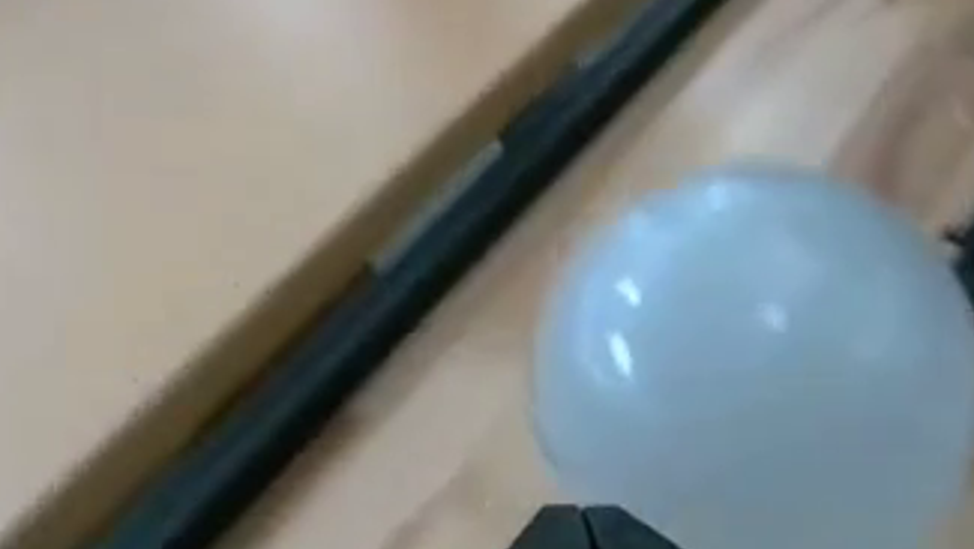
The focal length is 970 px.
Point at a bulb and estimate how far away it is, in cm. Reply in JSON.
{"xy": [762, 370], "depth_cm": 10.6}
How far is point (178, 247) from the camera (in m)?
0.454
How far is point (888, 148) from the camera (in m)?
0.368
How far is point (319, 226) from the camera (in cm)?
43.2
